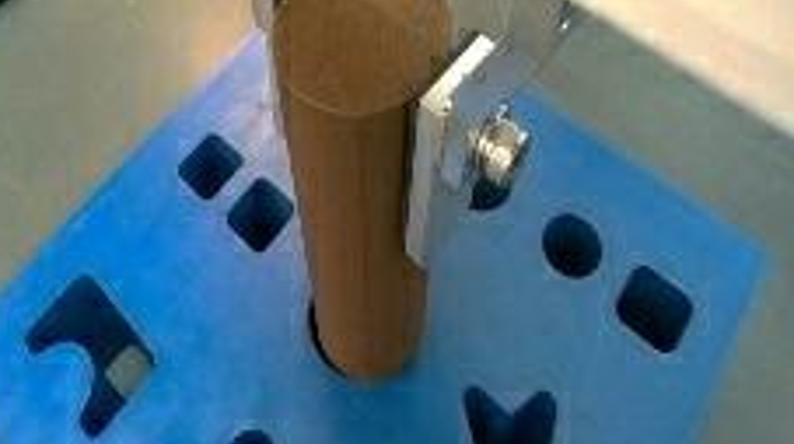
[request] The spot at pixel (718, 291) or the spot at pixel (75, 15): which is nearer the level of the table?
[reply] spot at pixel (75, 15)
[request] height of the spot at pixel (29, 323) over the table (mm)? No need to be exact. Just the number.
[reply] 51
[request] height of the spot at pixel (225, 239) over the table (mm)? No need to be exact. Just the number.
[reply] 51
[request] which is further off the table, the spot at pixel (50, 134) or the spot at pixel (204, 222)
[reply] spot at pixel (204, 222)
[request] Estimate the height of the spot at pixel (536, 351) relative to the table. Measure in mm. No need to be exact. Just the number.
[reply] 50
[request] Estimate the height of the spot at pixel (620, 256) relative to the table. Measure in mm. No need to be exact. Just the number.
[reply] 50
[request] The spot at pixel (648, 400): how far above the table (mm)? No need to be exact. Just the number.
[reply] 50
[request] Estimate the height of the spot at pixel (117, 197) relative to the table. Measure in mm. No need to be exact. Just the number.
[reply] 51
